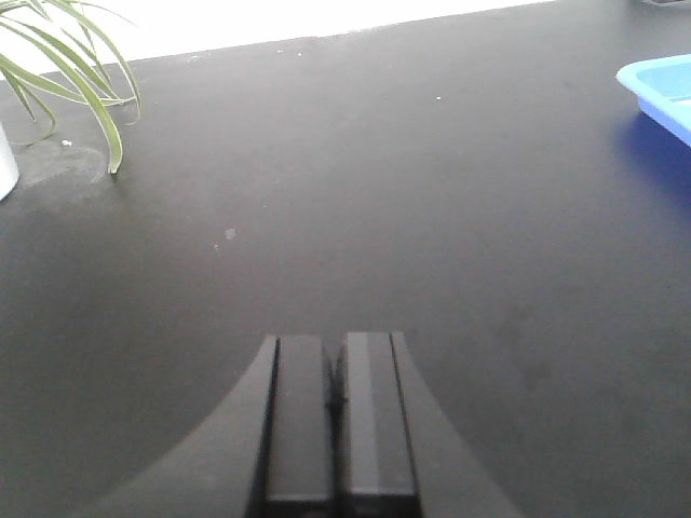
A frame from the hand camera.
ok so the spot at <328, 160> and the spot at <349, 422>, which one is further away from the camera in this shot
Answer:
The spot at <328, 160>.
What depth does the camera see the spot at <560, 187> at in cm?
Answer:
39.2 cm.
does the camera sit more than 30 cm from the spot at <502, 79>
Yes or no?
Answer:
Yes.
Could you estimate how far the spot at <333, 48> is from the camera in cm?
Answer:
71.9 cm.
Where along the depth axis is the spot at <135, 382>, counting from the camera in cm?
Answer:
29.4 cm.
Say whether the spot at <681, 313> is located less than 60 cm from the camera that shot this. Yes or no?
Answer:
Yes.
